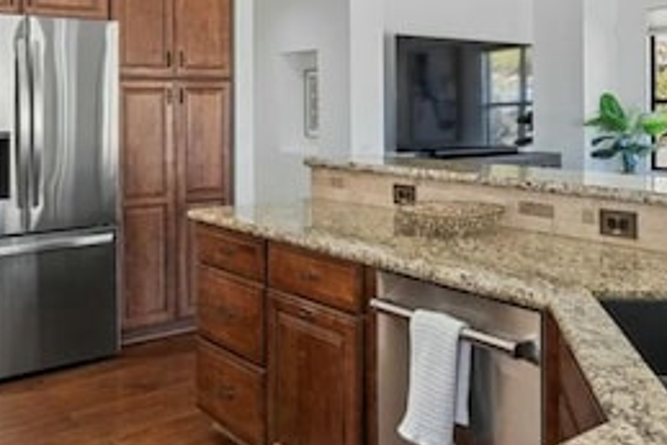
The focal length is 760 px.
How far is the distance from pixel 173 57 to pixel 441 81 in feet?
9.34

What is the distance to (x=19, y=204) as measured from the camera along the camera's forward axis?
368cm

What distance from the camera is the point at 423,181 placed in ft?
9.84

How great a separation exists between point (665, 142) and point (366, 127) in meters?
3.45

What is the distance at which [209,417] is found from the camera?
3.11 metres

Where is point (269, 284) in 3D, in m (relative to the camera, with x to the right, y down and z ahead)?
(-0.21, 0.19, 2.63)

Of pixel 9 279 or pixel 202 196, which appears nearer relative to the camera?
pixel 9 279

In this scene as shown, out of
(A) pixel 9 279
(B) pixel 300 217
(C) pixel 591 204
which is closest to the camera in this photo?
(C) pixel 591 204

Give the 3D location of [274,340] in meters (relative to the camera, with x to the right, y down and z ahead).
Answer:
(-0.19, 0.37, 2.63)

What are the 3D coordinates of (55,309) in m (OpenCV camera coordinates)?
(-1.32, 0.39, 3.84)

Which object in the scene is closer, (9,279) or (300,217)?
(300,217)

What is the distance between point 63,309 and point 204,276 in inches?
48.0

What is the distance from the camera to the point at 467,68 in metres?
6.49

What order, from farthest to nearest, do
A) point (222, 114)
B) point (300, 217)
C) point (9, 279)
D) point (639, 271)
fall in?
point (222, 114), point (9, 279), point (300, 217), point (639, 271)

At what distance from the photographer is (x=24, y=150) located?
3.65m

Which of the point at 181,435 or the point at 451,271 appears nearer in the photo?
the point at 451,271

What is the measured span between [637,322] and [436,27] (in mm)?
5401

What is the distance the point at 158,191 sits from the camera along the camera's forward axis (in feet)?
13.8

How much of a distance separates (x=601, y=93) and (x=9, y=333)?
5.68 meters

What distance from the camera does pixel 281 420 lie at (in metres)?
2.64

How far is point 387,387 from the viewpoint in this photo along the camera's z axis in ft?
7.33

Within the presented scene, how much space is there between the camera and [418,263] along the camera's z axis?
2090 mm

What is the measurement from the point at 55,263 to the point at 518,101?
4575mm
